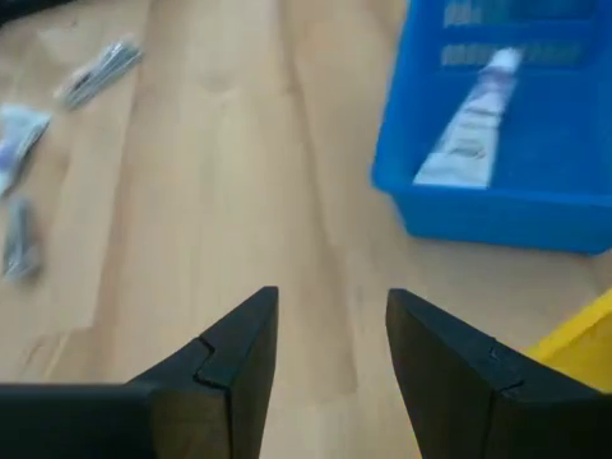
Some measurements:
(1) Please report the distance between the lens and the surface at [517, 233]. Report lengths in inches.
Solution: ~7.2 inches
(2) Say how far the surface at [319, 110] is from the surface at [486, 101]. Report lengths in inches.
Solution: ~4.2 inches
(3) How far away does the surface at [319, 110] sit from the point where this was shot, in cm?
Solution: ~28.0 centimetres
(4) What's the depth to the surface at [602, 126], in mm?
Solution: ~213 millimetres
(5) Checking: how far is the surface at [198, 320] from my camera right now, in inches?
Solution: ~8.4 inches
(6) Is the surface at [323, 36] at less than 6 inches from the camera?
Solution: Nope
